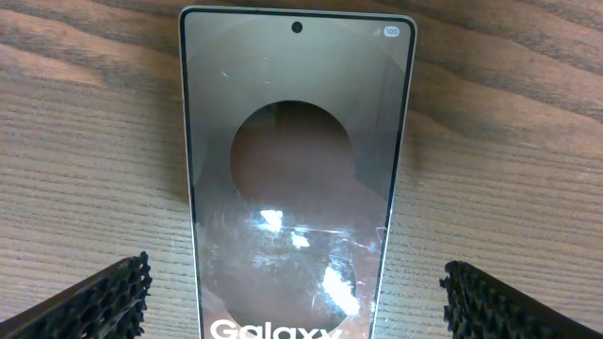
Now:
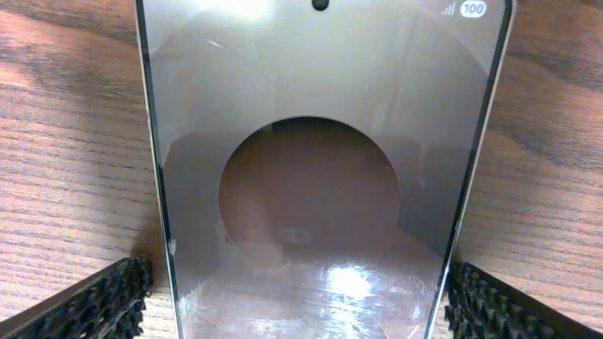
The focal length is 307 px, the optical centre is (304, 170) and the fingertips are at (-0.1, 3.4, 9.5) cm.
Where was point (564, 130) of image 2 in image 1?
[466, 112]
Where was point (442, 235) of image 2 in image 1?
[385, 185]
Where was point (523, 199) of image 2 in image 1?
[445, 162]
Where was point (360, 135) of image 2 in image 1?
[326, 113]
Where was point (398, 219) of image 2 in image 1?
[354, 173]
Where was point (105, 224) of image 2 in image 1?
[143, 186]
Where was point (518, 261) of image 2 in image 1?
[447, 210]
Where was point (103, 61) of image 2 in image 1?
[151, 66]
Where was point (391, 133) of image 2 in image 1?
[346, 112]
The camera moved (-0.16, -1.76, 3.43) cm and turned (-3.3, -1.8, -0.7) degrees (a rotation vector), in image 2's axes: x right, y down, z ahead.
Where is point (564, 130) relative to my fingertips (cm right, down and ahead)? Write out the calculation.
Match in image 1: (466, 112)
Lens distortion: small
With the camera's turn undone = (466, 112) rotated by (3.3, 1.8, 0.7) degrees = (482, 94)
Parallax in x = 482 - 564 = -82 px
Pixels from centre = 482 - 304 = 178 px
Depth = (focal length · move right - pixels from centre · move ahead) / parallax = (307 · (-0.16) - 178 · 3.43) / (-82) = (-49.12 - 610.54) / (-82) = -659.66 / (-82) = 8.0 cm
Right of the camera = (x - centre x) · depth / focal length = (564 - 304) · 8.0 / 307 = 6.8 cm
Down from the camera = (y - centre y) · depth / focal length = (130 - 170) · 8.0 / 307 = -1.0 cm
From the fingertips = (right, down, depth) - fingertips = (6.8, -1.0, 8.0) - (-0.1, 3.4, 9.5) = (6.9, -4.4, -1.5) cm
Between the fingers? no
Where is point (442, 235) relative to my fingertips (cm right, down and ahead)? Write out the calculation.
Match in image 1: (385, 185)
Lens distortion: small
With the camera's turn undone = (385, 185) rotated by (3.3, 1.8, 0.7) degrees = (395, 168)
Parallax in y = 168 - 235 = -67 px
Pixels from centre = 168 - 170 = -2 px
Depth = (focal length · move down - pixels from centre · move ahead) / parallax = (307 · (-1.76) - (-2) · 3.43) / (-67) = (-540.32 - (-6.86)) / (-67) = -533.46 / (-67) = 8.0 cm
Right of the camera = (x - centre x) · depth / focal length = (442 - 304) · 8.0 / 307 = 3.6 cm
Down from the camera = (y - centre y) · depth / focal length = (235 - 170) · 8.0 / 307 = 1.7 cm
From the fingertips = (right, down, depth) - fingertips = (3.6, 1.7, 8.0) - (-0.1, 3.4, 9.5) = (3.7, -1.7, -1.5) cm
Between the fingers? no
